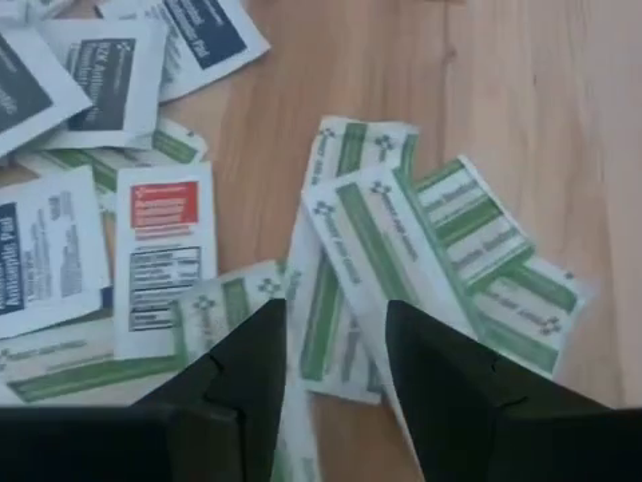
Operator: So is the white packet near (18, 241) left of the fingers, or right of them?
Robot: Left
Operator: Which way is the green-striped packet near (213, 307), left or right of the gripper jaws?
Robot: Left
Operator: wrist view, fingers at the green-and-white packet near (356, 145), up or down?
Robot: Up
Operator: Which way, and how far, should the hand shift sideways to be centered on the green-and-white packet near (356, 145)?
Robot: Right by 0.4 in
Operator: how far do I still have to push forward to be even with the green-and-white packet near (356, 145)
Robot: 2.1 in
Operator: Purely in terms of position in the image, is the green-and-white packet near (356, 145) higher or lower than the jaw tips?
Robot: Higher
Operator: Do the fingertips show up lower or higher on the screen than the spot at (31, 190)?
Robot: Lower
